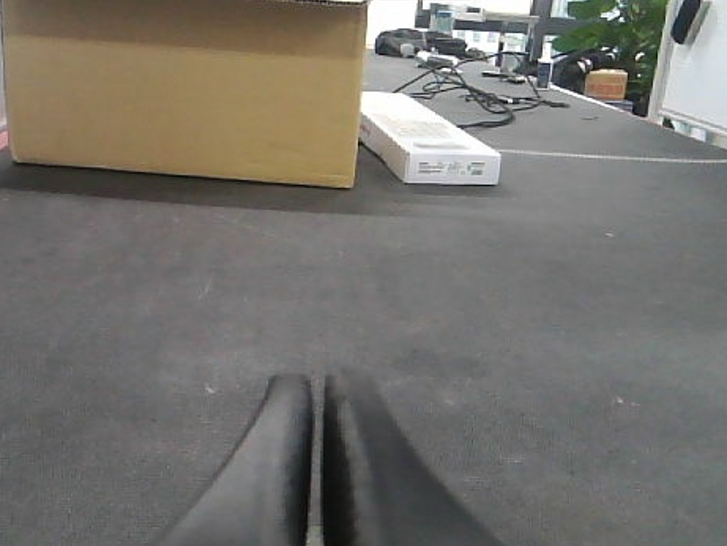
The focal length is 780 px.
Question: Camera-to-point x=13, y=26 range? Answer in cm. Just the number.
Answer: 91.2

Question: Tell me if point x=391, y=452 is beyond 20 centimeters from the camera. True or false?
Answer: false

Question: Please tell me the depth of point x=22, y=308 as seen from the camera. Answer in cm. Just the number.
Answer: 59.2

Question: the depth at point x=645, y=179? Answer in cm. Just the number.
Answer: 123.8

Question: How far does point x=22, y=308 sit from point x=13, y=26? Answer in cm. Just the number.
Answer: 48.4

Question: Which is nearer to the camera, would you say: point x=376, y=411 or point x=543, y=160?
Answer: point x=376, y=411

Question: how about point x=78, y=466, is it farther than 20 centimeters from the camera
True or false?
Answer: true

